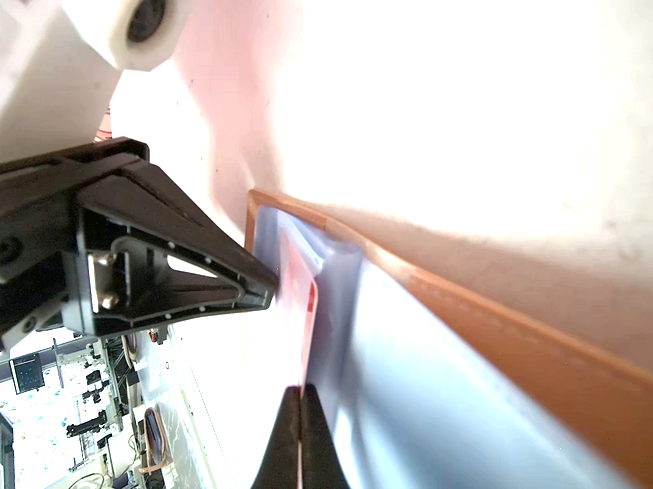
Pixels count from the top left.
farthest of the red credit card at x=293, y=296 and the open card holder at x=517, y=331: the red credit card
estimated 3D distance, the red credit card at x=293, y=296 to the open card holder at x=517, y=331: 6.8 cm
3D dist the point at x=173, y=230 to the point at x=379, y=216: 8.2 cm
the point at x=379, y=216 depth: 8.7 cm
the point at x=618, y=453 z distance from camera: 6.1 cm
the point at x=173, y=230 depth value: 10.7 cm
